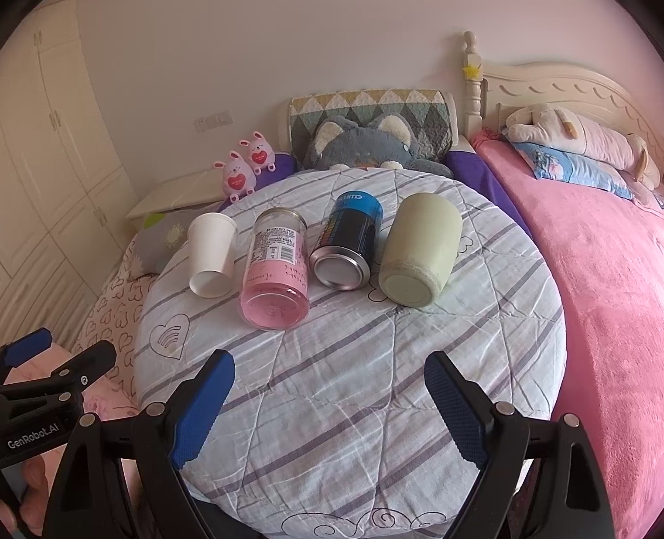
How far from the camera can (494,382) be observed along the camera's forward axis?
0.18m

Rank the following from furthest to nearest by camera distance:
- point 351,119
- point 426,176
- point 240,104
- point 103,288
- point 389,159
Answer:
point 103,288, point 240,104, point 351,119, point 389,159, point 426,176

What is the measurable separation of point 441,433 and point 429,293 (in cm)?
12.3

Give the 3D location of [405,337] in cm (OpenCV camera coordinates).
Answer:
(6.9, 6.2, 23.7)

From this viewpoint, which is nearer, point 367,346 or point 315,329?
point 367,346

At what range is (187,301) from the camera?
0.31m

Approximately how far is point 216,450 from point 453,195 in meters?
0.46

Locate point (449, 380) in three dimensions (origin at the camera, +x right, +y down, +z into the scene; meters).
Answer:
(0.043, 0.040, 0.086)

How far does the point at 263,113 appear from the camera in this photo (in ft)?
3.92

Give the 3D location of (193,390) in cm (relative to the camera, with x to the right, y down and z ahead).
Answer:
(-4.8, 4.1, 7.8)

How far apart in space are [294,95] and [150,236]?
0.98 m

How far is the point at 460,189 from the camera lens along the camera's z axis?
1.348 feet

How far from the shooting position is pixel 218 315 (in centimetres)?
29.0

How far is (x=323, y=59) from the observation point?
96.5 centimetres

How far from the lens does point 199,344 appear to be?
0.26 m

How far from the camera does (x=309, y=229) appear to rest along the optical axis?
0.39 metres

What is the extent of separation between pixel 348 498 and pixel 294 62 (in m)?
1.44

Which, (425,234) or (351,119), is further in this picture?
(351,119)

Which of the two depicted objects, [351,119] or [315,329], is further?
[351,119]

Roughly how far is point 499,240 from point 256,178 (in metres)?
0.83

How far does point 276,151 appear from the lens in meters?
1.14

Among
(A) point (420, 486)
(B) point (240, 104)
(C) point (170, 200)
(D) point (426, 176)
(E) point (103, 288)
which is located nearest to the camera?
(A) point (420, 486)

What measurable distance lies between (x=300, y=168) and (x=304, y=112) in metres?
0.26
